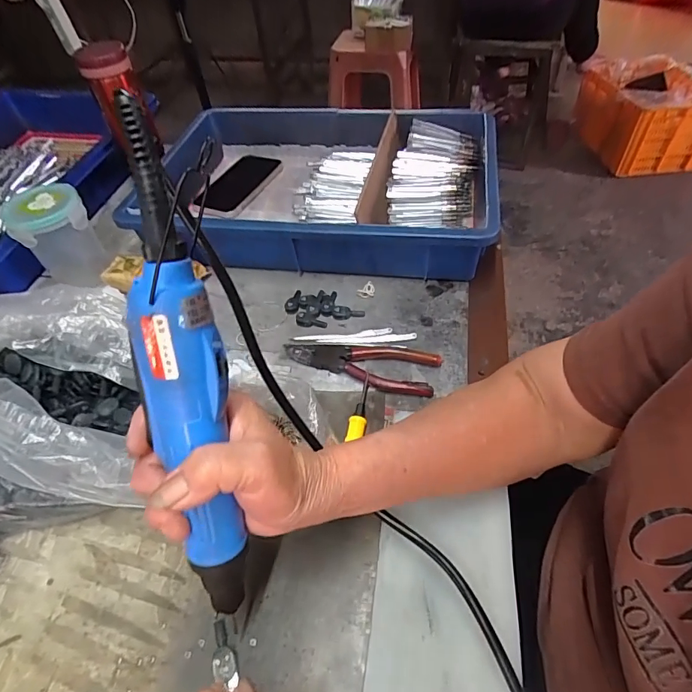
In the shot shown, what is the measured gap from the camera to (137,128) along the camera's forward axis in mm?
186

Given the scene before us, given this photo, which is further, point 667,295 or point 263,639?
point 263,639

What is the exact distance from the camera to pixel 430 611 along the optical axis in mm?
297

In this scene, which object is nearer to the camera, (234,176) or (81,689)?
(81,689)

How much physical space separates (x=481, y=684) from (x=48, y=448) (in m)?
0.328

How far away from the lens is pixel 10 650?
12.26 inches

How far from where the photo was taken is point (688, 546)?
0.697 ft

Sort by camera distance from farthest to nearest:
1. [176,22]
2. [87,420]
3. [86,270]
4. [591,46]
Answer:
[176,22] > [591,46] > [86,270] > [87,420]

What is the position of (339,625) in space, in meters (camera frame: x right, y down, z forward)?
(-0.004, 0.187, 0.303)

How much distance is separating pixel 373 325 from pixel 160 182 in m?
0.303

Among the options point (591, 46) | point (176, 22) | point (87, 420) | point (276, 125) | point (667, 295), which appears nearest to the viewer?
point (667, 295)

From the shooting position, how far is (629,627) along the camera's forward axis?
232mm

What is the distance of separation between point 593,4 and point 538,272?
78.9 cm

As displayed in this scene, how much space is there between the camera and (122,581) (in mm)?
333

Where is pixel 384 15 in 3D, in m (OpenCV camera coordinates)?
(0.117, -0.999, 1.327)

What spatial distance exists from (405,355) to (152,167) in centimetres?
29.3

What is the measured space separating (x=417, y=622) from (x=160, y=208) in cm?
28.9

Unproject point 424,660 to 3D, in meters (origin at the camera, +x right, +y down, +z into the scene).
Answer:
(0.049, 0.196, 0.280)

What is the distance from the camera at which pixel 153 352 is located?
0.667ft

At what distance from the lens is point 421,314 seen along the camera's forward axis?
0.475 meters

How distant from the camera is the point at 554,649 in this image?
32.9 cm

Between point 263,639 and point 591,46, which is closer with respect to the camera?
point 263,639

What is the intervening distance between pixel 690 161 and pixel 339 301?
1.576 m
